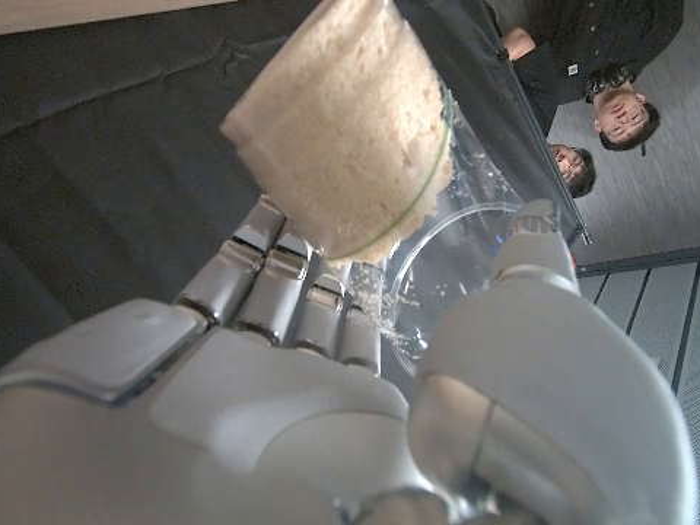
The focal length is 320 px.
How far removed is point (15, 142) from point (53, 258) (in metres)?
0.14

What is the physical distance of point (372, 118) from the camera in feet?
0.28

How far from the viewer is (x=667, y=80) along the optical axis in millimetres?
1484

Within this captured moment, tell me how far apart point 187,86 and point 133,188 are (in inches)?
6.86

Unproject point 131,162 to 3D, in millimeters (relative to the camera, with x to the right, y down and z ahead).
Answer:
(-308, -129, 460)

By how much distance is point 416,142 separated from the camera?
0.09 meters

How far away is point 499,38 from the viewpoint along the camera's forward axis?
39.36 inches

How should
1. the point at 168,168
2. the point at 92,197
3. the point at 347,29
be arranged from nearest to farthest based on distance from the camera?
1. the point at 347,29
2. the point at 92,197
3. the point at 168,168

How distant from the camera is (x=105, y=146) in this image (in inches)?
17.60

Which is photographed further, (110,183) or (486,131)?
(486,131)

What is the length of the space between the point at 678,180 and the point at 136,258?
229.8cm

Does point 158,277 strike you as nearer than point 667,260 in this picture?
Yes

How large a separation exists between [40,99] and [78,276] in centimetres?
21.3

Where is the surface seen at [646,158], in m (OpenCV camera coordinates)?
(1.505, -0.485, 1.668)

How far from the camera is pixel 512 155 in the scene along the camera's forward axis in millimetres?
937

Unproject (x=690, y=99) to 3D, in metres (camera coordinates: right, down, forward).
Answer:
(1.509, -0.663, 1.468)

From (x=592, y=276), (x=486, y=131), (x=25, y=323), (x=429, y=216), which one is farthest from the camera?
(x=592, y=276)

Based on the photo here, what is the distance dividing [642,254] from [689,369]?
2.761 feet

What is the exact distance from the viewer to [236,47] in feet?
1.86

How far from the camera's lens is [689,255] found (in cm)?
172.6

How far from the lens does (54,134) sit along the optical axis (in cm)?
42.1

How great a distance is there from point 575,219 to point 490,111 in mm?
442
